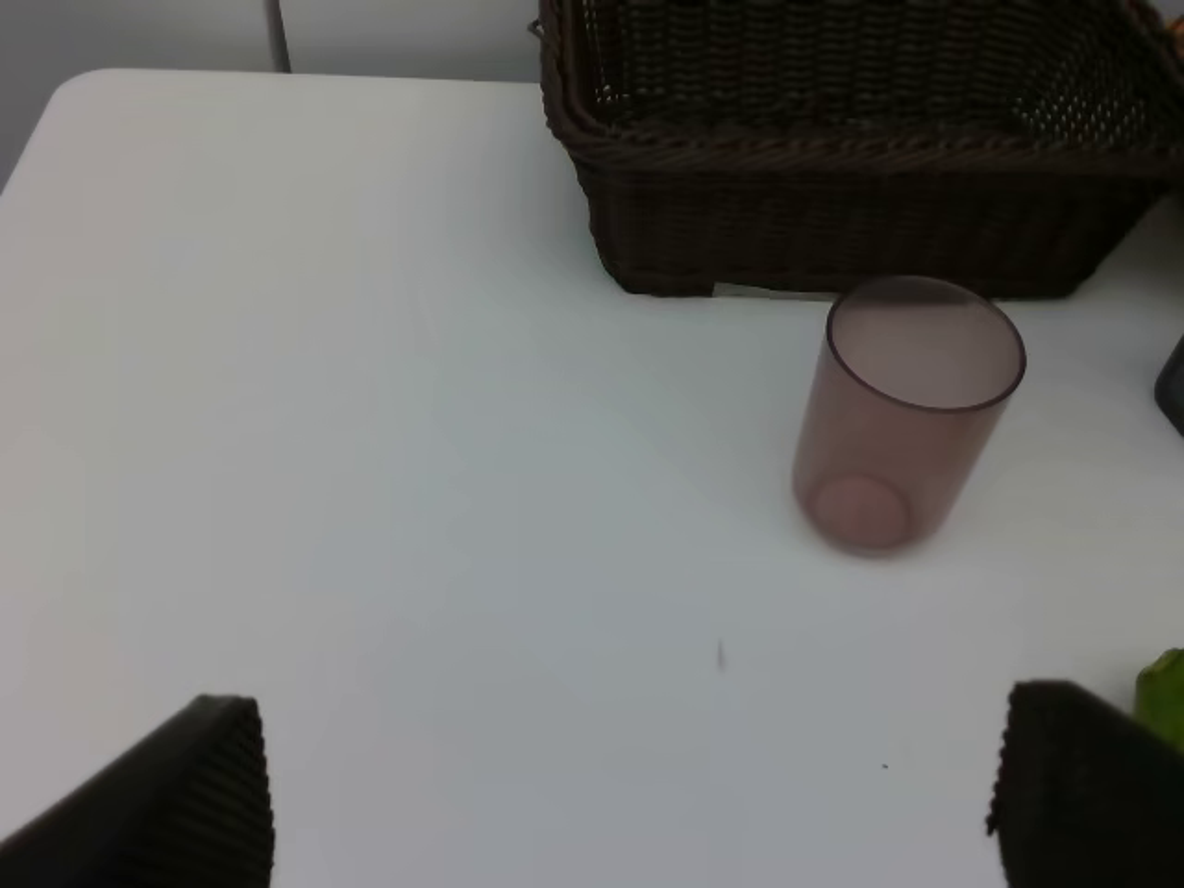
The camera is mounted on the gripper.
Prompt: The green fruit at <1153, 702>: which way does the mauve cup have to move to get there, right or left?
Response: right

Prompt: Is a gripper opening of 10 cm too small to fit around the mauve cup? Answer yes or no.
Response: no

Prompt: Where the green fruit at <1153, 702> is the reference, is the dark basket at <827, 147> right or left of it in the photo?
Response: left

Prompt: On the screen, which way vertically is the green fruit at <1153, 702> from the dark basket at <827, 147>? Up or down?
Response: down

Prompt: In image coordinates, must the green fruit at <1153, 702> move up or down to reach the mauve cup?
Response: up

